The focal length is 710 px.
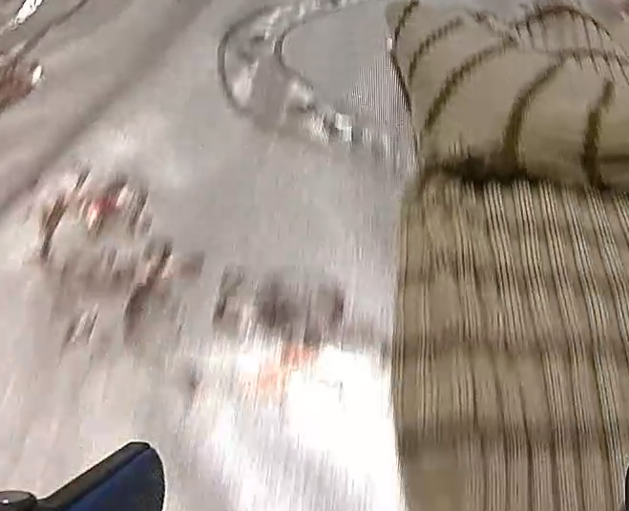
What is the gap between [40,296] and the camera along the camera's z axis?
24.0 cm

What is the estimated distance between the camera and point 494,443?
0.165 metres

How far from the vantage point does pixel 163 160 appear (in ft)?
0.973

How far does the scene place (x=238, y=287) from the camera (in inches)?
8.93

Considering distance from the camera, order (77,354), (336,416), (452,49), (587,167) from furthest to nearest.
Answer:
(452,49) > (587,167) > (77,354) > (336,416)

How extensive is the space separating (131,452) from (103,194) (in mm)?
172

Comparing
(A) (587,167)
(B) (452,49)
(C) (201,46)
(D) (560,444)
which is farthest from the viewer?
(C) (201,46)

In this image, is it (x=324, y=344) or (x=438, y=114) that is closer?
(x=324, y=344)

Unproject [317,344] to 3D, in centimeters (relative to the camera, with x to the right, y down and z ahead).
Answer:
(0.1, 2.5, 20.4)

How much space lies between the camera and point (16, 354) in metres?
0.221

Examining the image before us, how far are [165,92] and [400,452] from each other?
23.8 centimetres

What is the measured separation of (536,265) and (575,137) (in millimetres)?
66

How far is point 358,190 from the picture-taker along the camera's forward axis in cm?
26.3

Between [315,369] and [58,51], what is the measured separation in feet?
1.122

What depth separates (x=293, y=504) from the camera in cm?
16.9

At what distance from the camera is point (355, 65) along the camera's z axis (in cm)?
35.2

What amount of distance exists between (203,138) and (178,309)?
0.107m

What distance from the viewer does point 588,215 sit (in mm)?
234

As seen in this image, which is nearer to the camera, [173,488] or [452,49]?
[173,488]

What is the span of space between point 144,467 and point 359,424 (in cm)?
6.8

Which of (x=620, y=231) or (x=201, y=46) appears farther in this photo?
(x=201, y=46)

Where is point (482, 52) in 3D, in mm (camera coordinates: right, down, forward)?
(71, -89, 295)

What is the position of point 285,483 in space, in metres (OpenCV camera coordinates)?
(-0.008, 0.057, 0.174)
